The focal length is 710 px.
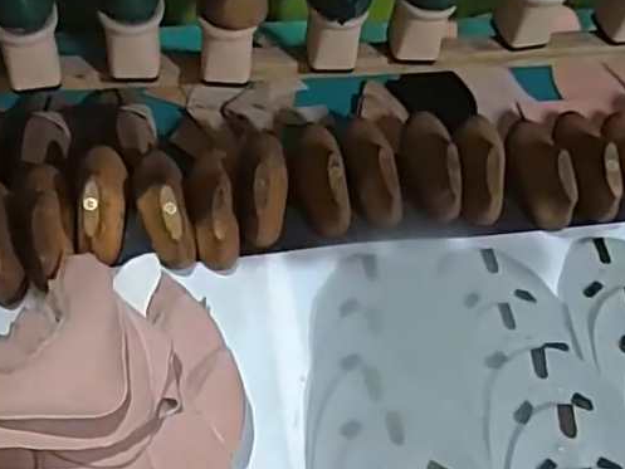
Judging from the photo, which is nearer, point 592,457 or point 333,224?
point 592,457

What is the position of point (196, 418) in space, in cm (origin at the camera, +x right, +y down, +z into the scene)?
(-9.1, 14.4, 54.5)

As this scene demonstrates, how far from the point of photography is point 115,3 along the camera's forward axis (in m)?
0.599

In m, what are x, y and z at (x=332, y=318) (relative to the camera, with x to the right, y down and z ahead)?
(0.018, 0.079, 0.664)

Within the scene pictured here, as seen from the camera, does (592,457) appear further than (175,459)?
Yes

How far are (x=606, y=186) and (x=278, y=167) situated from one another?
33.1cm

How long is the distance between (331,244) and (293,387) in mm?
156

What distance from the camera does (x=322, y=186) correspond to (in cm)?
70.2

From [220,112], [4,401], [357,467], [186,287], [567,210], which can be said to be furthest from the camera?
[220,112]

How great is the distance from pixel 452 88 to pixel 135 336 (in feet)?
2.103

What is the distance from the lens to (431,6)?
26.12 inches

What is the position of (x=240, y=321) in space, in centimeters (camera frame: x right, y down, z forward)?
(-6.7, 8.0, 64.8)

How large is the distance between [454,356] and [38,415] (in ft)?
1.183

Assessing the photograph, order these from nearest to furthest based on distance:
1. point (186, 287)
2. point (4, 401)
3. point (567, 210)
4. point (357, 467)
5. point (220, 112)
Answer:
point (4, 401) < point (357, 467) < point (186, 287) < point (567, 210) < point (220, 112)

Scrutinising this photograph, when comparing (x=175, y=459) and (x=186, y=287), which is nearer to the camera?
(x=175, y=459)

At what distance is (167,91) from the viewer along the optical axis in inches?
38.86

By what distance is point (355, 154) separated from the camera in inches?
29.10

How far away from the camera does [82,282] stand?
0.586 m

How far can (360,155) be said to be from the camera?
72.9 centimetres

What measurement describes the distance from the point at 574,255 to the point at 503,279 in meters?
0.086

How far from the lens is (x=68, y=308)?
22.42 inches

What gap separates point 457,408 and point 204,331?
0.230 metres

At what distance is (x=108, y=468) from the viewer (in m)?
0.524
